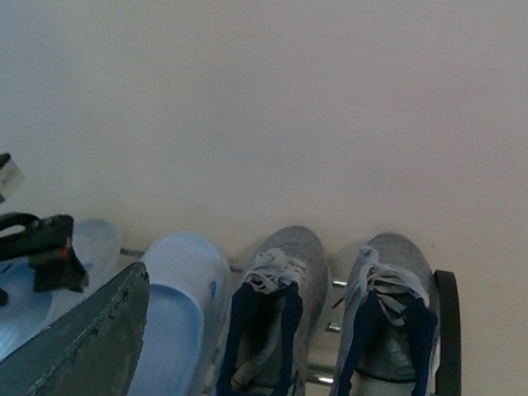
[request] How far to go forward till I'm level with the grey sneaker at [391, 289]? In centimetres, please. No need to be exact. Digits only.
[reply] 20
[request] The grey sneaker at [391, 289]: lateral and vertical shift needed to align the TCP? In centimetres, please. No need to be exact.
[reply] right 5, down 20
